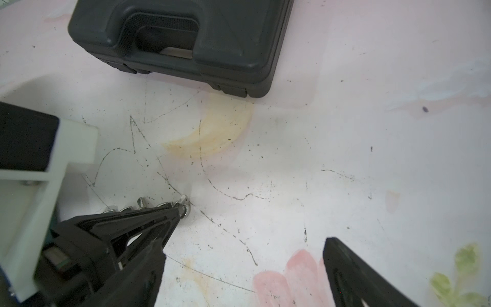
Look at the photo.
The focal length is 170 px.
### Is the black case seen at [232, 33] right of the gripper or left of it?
left

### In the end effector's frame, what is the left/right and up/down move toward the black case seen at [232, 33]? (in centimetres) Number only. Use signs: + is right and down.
[-1.0, -10.5]

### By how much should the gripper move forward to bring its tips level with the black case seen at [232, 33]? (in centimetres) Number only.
11.0

